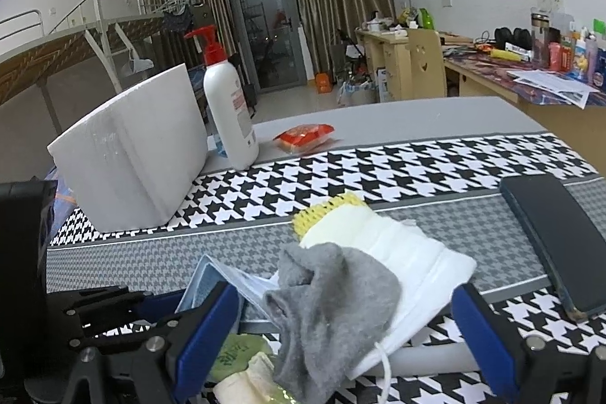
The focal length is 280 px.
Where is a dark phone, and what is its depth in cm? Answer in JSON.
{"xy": [553, 230], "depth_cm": 18.3}
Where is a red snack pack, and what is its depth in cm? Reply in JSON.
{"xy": [302, 139], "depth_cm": 35.0}
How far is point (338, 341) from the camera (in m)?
0.119
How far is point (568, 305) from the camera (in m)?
0.135
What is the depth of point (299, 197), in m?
0.289
